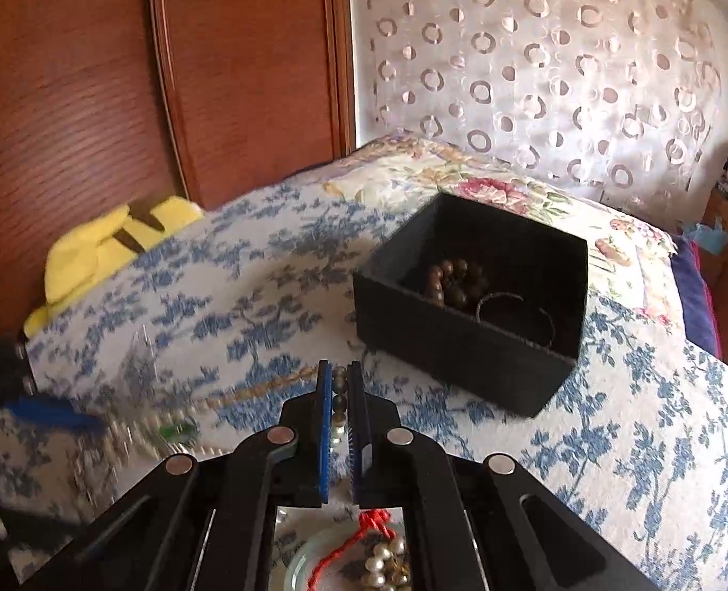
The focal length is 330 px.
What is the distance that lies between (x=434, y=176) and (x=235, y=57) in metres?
0.80

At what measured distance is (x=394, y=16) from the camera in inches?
59.01

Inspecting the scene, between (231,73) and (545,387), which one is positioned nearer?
(545,387)

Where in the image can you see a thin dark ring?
[515, 313]

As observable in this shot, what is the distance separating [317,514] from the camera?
13.2cm

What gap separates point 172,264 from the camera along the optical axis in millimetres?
286

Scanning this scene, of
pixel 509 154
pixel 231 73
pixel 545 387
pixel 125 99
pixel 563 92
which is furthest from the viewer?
pixel 509 154

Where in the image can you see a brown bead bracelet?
[455,279]

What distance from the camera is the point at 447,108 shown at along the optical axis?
5.810 feet

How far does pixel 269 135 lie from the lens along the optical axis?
38.26 inches

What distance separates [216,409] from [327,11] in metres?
1.34

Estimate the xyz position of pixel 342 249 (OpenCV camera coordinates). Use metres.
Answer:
(-0.019, -0.041, 0.291)

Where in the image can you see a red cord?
(374, 521)

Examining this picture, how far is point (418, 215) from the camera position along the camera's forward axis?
0.23m

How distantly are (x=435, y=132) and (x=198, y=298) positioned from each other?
2.08 m

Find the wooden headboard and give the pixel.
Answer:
[50, 92]

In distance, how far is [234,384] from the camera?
0.19 m

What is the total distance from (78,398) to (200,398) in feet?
0.37

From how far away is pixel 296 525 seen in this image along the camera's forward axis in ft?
0.42

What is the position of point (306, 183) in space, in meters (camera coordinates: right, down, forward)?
(-0.163, -0.325, 0.901)

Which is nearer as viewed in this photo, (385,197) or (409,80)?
(385,197)
